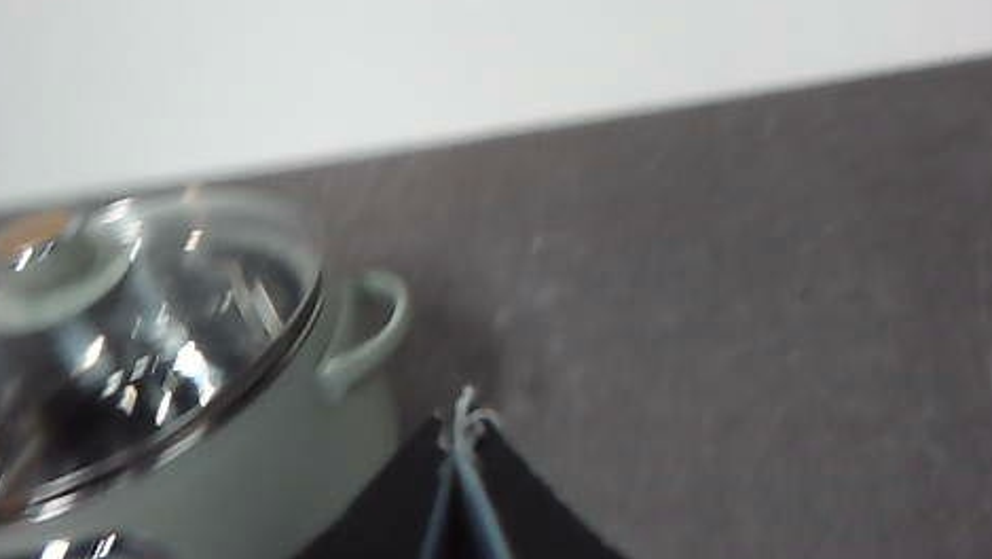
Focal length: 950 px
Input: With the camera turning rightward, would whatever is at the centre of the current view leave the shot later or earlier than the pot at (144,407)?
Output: later
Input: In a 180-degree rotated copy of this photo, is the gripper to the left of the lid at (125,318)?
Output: yes
